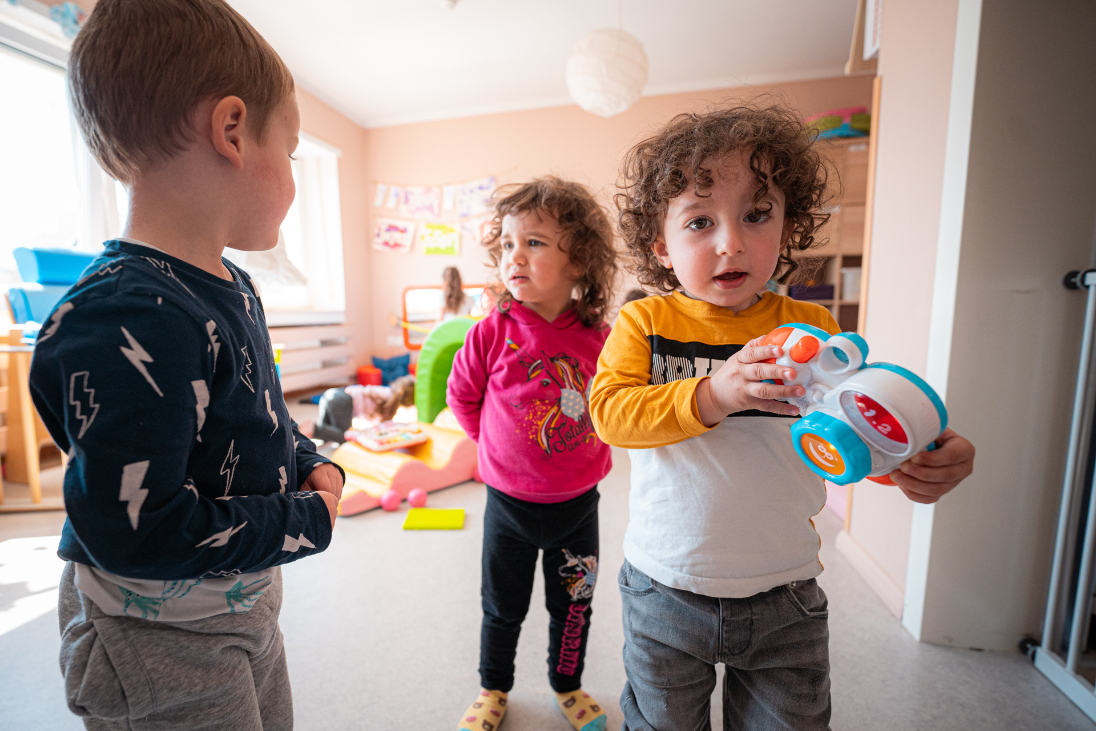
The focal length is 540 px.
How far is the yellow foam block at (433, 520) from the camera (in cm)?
193.7
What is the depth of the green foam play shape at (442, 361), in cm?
188.8
